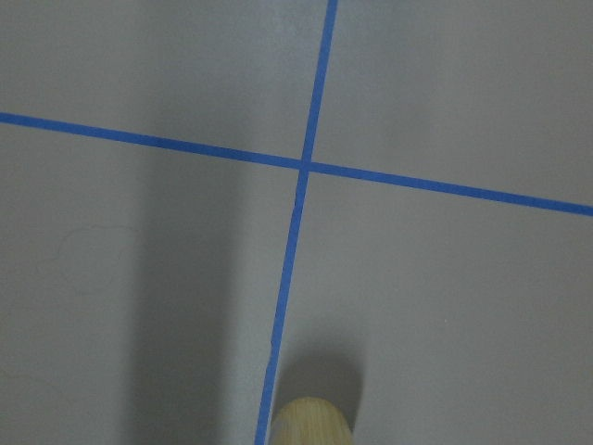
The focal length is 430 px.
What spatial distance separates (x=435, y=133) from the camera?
43.1 centimetres

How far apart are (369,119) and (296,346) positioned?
9.43 inches

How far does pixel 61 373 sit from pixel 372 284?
32.3 centimetres

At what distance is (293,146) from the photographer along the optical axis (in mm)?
429

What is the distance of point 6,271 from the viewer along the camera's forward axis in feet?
1.40

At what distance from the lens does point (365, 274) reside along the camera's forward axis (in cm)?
43.1

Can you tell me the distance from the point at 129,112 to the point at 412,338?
0.36 m

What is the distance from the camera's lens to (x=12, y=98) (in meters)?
0.43

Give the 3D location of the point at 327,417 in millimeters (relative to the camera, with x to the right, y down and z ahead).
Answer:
(27, 180, 392)

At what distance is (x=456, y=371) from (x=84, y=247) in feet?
1.29

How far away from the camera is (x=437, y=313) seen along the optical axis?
1.416 feet

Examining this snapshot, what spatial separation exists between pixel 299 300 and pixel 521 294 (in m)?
0.22

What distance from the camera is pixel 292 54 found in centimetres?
42.9

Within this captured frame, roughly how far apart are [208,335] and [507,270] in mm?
307

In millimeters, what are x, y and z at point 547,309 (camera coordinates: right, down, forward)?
(253, 89, 433)

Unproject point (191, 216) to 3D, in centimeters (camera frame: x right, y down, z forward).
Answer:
(-10.6, -0.5, 42.8)

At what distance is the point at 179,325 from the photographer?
42.8 cm

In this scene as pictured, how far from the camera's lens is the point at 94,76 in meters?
0.43
